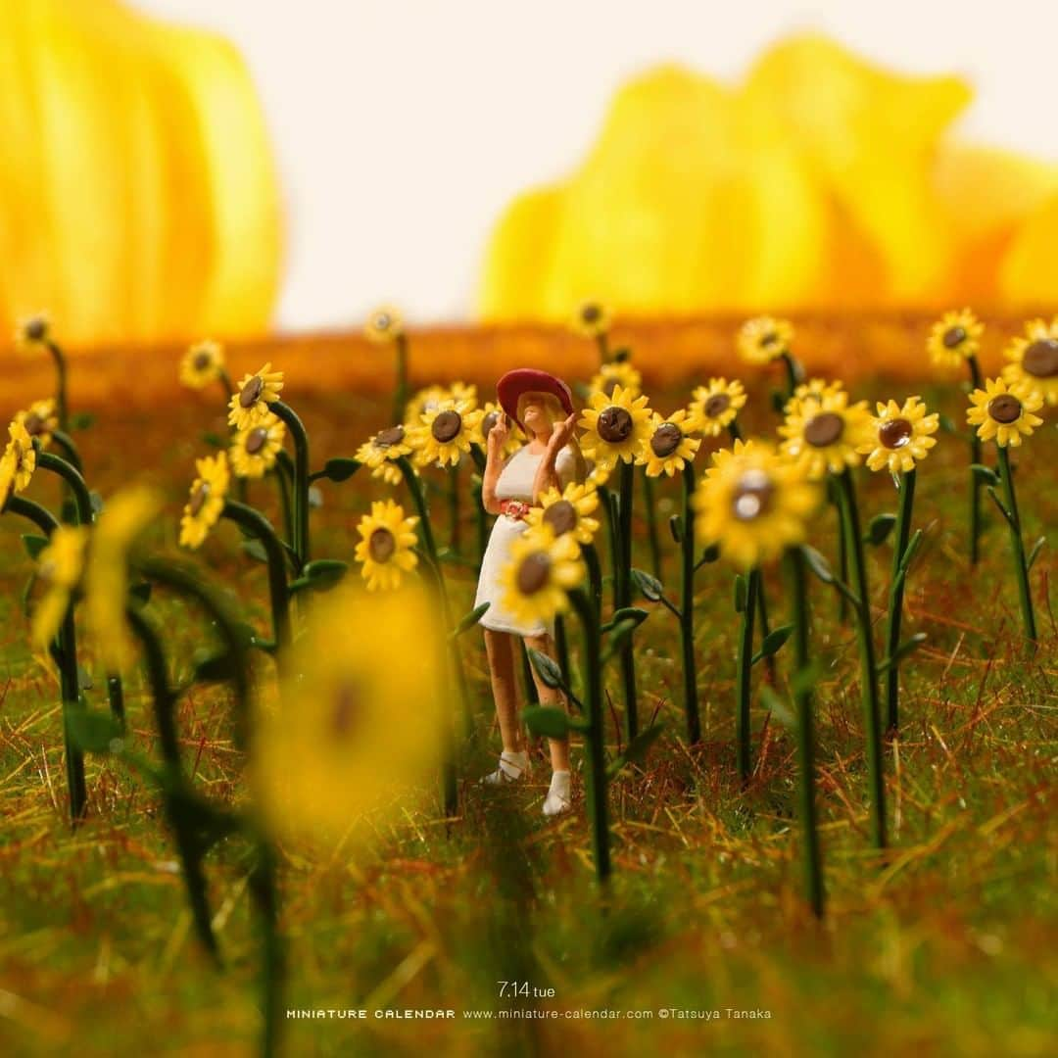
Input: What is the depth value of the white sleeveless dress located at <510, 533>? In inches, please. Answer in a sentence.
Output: I'd say 3.0 in.
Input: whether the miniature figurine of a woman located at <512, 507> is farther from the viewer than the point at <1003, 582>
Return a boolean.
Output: False
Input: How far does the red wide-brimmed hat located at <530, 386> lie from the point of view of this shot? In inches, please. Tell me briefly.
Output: Close to 3.1 in.
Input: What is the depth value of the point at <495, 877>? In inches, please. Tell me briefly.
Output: Roughly 2.8 in from the viewpoint.
